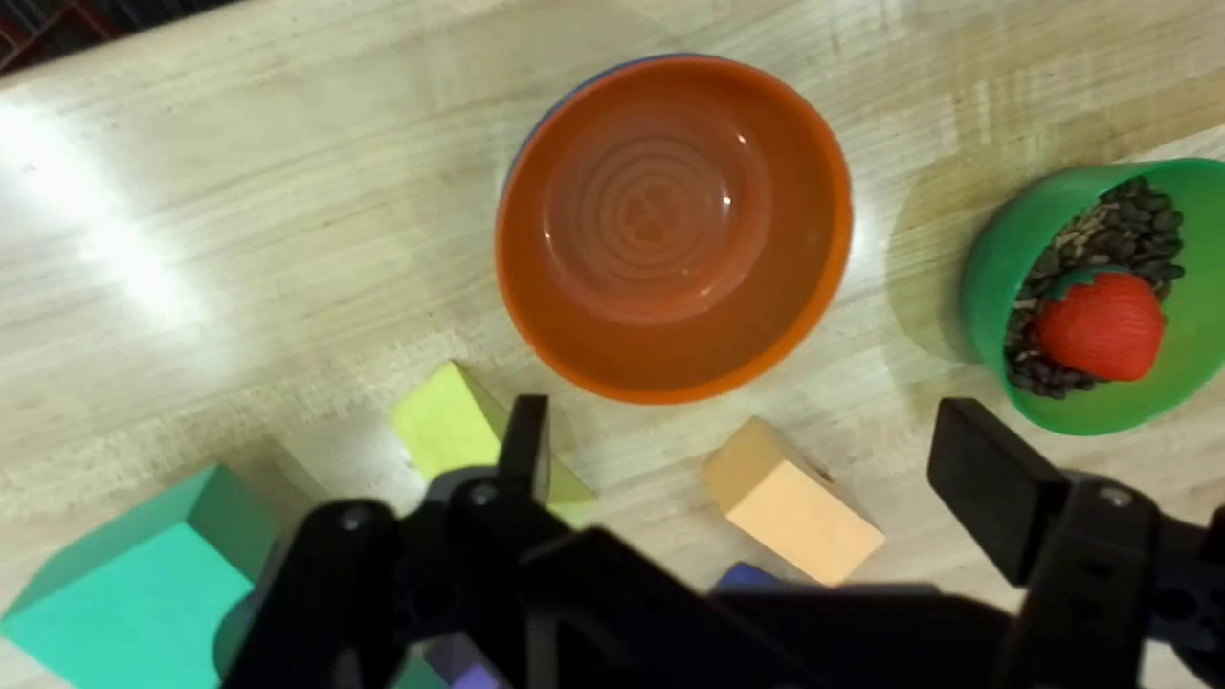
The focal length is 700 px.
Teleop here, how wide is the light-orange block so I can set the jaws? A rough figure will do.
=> about 4 cm
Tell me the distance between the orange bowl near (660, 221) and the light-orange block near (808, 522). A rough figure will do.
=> about 15 cm
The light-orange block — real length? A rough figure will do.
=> about 8 cm
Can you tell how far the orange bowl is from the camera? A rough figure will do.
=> about 28 cm
